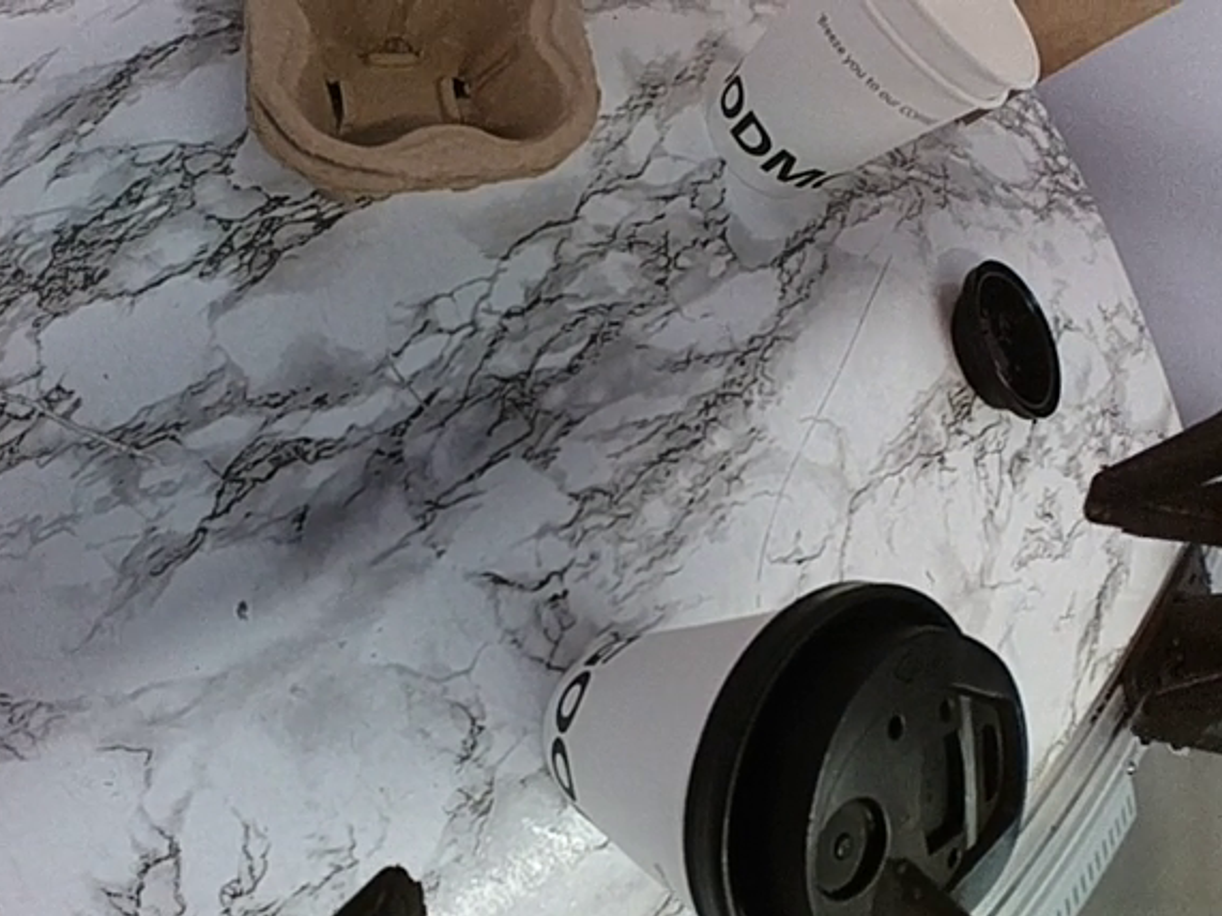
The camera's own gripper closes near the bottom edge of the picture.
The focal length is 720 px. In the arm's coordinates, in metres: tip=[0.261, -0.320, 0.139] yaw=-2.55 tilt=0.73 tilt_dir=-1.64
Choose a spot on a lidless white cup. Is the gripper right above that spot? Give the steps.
Lidless white cup: at (844, 80)
Going straight down, the gripper lands at: (441, 752)
Offset right in the image ≈ 0.111 m
Offset up in the image ≈ 0.225 m
Image right, in the arm's axes = (cos(yaw), sin(yaw)) = (cos(-2.55), sin(-2.55)) = (-0.830, -0.558)
Image up, in the arm's axes = (-sin(yaw), cos(yaw)) = (0.558, -0.830)
Move = offset right × image right + offset up × image up = 0.111 × (-0.830, -0.558) + 0.225 × (0.558, -0.830) = (0.033, -0.249) m
Target = tip + move = (0.261, -0.320) + (0.033, -0.249) = (0.294, -0.569) m
Length of the move = √(0.033² + (-0.249)²) = 0.251 m
Lined up (within 0.02 m)? 0.251 ≥ 0.02, so no
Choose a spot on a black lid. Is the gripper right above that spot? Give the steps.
Black lid: at (1000, 330)
Going straight down, the gripper lands at: (441, 752)
Offset right in the image ≈ 0.299 m
Offset up in the image ≈ 0.193 m
Image right, in the arm's axes = (cos(yaw), sin(yaw)) = (cos(-2.55), sin(-2.55)) = (-0.830, -0.558)
Image up, in the arm's axes = (-sin(yaw), cos(yaw)) = (0.558, -0.830)
Move = offset right × image right + offset up × image up = 0.299 × (-0.830, -0.558) + 0.193 × (0.558, -0.830) = (-0.140, -0.327) m
Target = tip + move = (0.261, -0.320) + (-0.140, -0.327) = (0.121, -0.647) m
Length of the move = √((-0.140)² + (-0.327)²) = 0.356 m
Lined up (within 0.02 m)? 0.356 ≥ 0.02, so no
